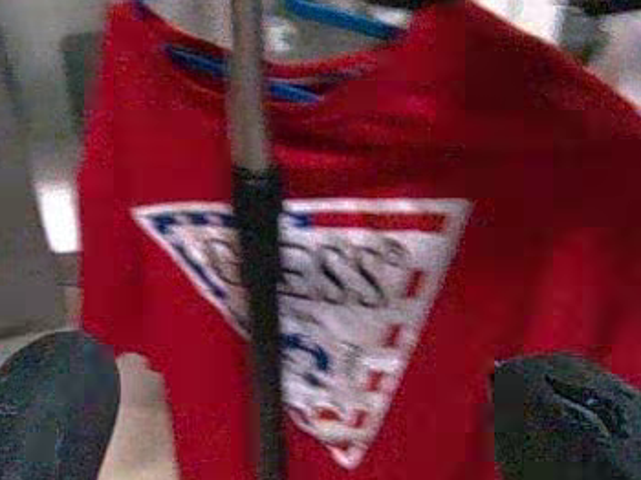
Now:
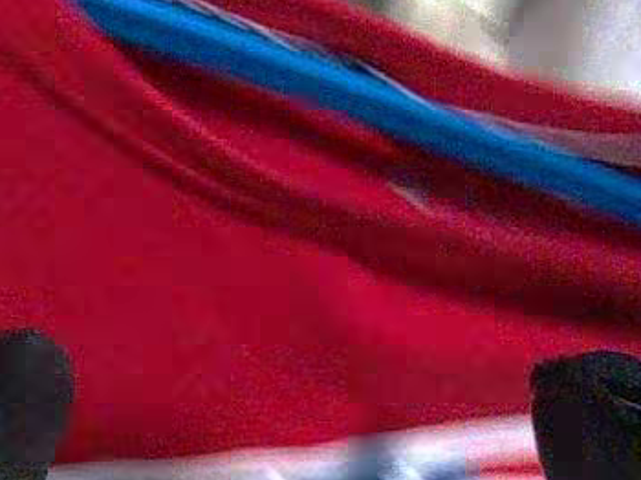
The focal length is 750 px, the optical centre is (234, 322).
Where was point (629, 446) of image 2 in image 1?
on the gripper
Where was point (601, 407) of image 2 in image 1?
on the gripper
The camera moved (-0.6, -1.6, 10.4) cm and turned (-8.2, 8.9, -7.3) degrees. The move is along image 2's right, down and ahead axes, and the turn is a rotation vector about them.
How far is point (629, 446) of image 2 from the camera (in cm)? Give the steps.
In image 1: it moves with the camera, so can't triangulate
Estimated depth ≈ 8.0 cm
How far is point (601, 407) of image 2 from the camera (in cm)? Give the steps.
In image 1: it moves with the camera, so can't triangulate
Estimated depth ≈ 8.4 cm
